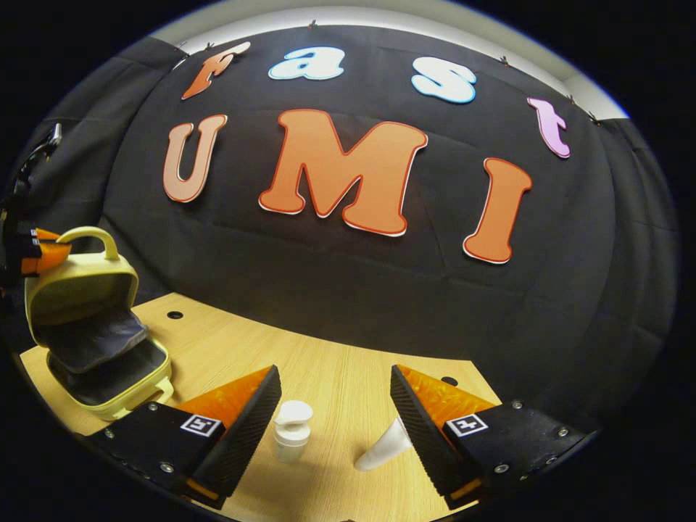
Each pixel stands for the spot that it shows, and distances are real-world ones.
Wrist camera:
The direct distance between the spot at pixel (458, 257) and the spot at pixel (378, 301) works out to 23.6 cm.
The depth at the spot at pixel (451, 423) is 6.4 cm.
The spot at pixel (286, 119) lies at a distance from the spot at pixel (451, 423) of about 62.8 cm.
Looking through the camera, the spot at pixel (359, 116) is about 43.5 cm away.
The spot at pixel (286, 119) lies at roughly 44.3 cm from the camera.
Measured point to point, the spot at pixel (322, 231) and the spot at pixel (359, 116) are 32.8 cm apart.
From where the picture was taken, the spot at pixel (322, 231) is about 52.2 cm away.
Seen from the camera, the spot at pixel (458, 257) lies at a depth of 51.3 cm.
